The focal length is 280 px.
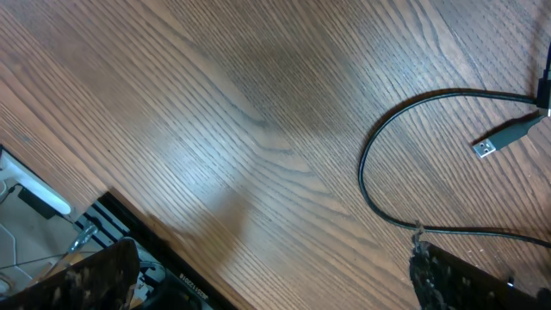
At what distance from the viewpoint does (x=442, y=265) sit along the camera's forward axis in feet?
0.257

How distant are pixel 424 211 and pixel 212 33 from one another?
0.261 m

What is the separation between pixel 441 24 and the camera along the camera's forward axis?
21.5 centimetres

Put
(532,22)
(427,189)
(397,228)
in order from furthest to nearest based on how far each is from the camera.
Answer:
(397,228) > (427,189) > (532,22)

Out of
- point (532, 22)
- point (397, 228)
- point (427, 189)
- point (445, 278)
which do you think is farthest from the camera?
point (397, 228)

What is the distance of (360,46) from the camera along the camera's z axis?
0.229 meters

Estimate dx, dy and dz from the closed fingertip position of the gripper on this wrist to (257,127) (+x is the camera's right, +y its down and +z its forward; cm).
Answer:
(-1.7, -6.2, 17.3)

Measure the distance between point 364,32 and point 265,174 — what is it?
15.7 centimetres

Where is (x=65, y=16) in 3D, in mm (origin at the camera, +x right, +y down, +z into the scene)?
(-197, -130, 258)

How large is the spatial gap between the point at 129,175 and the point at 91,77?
109 mm

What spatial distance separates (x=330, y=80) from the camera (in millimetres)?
243

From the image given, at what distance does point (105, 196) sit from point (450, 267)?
0.353 metres

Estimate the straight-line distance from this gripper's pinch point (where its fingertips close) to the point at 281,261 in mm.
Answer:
246

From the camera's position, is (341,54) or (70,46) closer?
(341,54)

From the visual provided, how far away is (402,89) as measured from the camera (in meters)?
0.236

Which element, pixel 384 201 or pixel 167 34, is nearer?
pixel 167 34

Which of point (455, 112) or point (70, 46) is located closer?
point (455, 112)

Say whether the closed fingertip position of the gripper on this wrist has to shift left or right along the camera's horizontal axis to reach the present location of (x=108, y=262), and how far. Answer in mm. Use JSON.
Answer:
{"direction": "left", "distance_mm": 48}

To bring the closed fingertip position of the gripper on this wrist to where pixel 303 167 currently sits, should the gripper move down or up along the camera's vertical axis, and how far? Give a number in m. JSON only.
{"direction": "up", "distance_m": 0.022}

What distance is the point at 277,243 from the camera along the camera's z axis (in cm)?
31.6

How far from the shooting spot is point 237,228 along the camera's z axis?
31.7 centimetres

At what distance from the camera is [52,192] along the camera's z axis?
0.340 meters

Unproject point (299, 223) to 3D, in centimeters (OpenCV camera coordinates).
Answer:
(2.4, 7.3, 30.2)

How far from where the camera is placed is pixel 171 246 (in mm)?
343

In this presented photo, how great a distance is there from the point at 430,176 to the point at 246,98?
187 millimetres

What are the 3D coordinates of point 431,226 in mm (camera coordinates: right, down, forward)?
(156, 70, 278)

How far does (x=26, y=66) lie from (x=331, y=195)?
0.337 meters
